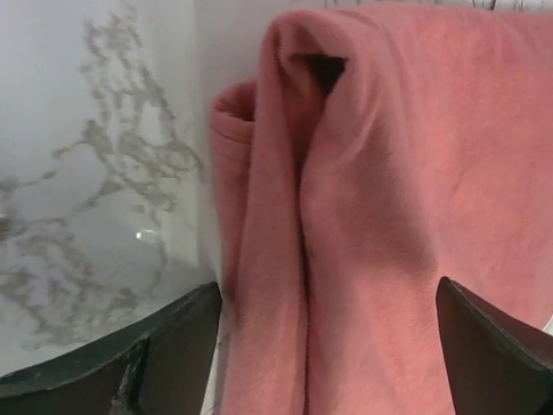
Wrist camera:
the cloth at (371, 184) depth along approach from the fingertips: 0.013 m
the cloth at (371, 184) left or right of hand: Right
